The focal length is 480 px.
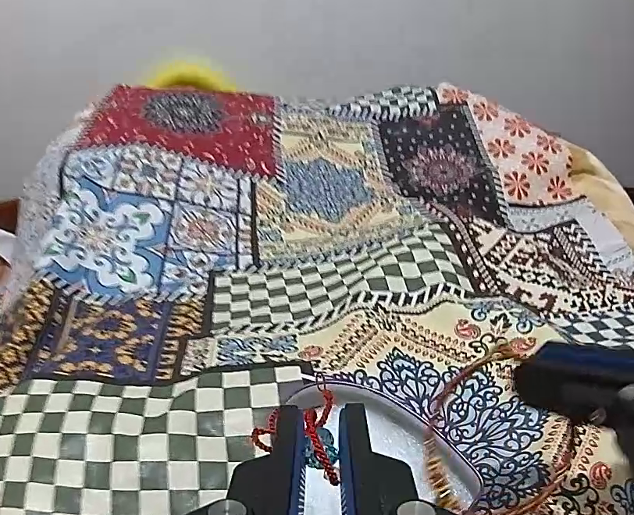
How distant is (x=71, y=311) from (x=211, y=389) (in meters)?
0.166

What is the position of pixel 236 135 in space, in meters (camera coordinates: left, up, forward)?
(0.103, 0.157, 0.595)

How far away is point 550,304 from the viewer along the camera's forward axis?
36.0 centimetres

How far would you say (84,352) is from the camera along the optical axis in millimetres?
284

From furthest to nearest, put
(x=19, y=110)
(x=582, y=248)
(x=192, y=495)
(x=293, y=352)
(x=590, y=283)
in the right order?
(x=19, y=110) > (x=582, y=248) > (x=590, y=283) > (x=293, y=352) > (x=192, y=495)

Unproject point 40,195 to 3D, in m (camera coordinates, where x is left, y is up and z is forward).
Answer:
(0.304, 0.074, 0.465)

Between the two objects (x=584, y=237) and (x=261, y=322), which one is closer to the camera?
(x=261, y=322)

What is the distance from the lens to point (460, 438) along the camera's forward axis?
9.55 inches

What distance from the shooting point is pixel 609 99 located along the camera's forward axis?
59.30 inches

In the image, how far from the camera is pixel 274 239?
0.478 meters

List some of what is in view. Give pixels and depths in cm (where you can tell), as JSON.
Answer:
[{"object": "red braided cord", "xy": [317, 445]}, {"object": "patchwork bedspread", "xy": [324, 234], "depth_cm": 49.1}]

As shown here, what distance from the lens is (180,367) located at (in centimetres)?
27.9

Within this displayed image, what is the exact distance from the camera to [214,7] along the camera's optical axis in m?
1.154

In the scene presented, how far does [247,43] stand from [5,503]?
1.278 metres

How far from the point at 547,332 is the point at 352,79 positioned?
1217mm

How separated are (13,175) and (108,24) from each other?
0.562 metres

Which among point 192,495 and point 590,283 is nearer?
point 192,495

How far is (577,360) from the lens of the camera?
14.0 centimetres
